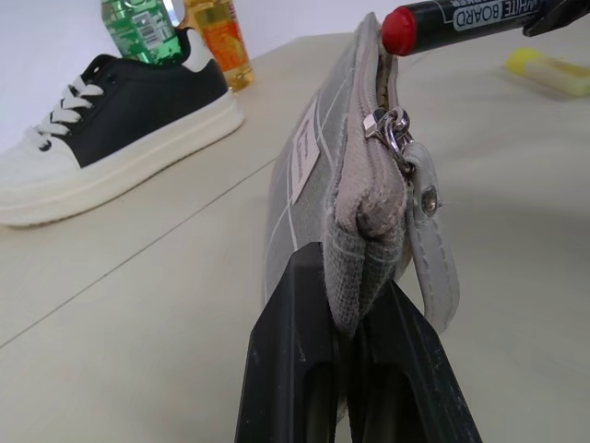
Prompt: closer to camera: the spot at (303,316) or the spot at (130,29)?
Response: The spot at (303,316)

Prompt: Does the camera see the spot at (566,93) at a greater distance than the spot at (172,113)? (Y/N)
Response: N

Prompt: how far away is the spot at (53,237) from the camera in this shot
A rough figure will do. Write numbers in words.
Response: Thirty-one centimetres

Prompt: How far from the camera would you say the spot at (85,123) is? A rough figure will do. Write numbers in words.
Response: Thirty-two centimetres

Prompt: camera to the highlighter at (548,73) distance pls
A rough figure will do. Write numbers in words.
Response: Thirty-two centimetres

Prompt: Kindly provide the distance between the spot at (85,123) and the highlighter at (548,73). A rough figure will do. Write numbers in words.
Response: Forty-one centimetres

Prompt: What is the distance between the camera and the spot at (53,202)? A rough figure will do. Write numbers in words.
Response: Thirty-two centimetres

